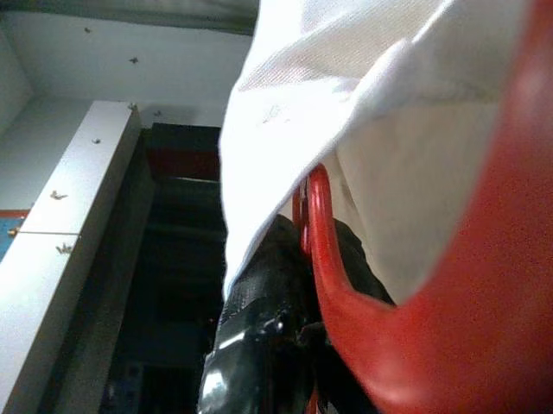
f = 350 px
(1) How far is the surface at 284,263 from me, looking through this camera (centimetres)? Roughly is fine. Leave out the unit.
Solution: 7
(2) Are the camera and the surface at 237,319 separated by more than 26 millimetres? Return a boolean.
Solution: true
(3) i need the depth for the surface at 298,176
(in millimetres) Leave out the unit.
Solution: 70
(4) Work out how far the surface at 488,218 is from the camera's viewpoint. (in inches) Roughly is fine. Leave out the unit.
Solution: 3
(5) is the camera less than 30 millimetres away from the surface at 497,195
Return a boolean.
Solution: false
